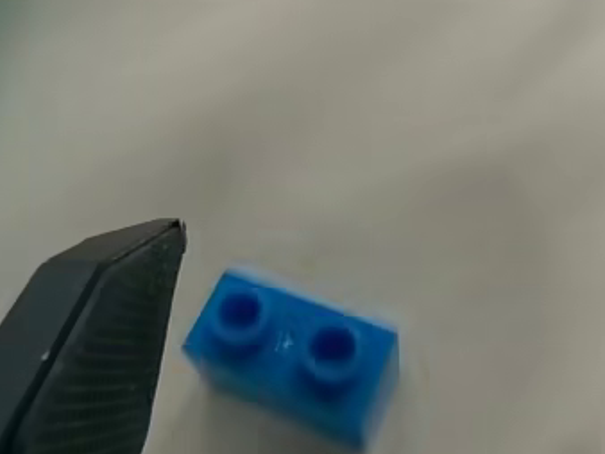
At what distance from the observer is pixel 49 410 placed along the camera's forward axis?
6.4cm

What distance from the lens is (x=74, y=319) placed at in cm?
7.1

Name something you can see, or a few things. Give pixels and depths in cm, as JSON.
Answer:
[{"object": "block", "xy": [292, 356], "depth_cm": 11.3}]

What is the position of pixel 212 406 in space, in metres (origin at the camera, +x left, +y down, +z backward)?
(0.016, 0.033, -0.133)

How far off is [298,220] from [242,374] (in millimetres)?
42

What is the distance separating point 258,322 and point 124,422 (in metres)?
0.035

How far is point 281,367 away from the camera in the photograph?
0.113 m

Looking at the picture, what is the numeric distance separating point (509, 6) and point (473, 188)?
0.189 ft

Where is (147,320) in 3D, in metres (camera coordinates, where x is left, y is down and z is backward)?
(0.020, 0.012, -0.093)

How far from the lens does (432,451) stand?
0.400ft

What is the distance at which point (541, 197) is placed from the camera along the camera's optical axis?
0.141 m

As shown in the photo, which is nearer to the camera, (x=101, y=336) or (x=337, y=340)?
(x=101, y=336)

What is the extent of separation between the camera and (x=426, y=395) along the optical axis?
4.99 inches

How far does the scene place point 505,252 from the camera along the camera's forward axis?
0.136 meters

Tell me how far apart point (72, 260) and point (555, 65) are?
12.3 centimetres

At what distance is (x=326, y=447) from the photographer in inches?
4.96
